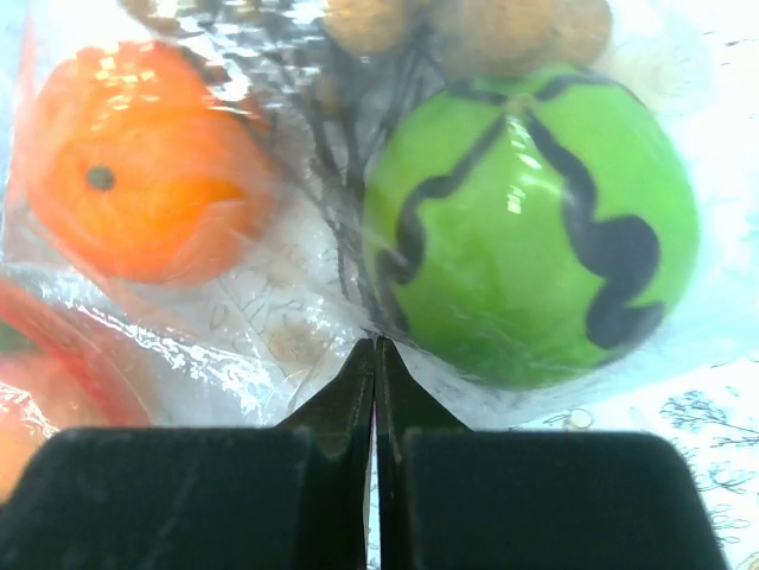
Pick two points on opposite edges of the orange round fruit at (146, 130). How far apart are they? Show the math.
Real span ≈ 6.9 cm
Edge pixels: (143, 43), (153, 283)
Span in the image = √((153 − 143)² + (283 − 43)²) = 240 px
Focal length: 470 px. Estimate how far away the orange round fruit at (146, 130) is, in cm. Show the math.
Depth = focal length × real span ÷ span in the image = 470 × 6.9 ÷ 240 = 13.5 cm
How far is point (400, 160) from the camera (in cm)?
12.1
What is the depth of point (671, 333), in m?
0.165
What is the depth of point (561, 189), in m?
0.106
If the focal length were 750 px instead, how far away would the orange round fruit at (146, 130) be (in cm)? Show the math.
Depth = focal length × real span ÷ span in the image = 750 × 6.9 ÷ 240 = 21.6 cm
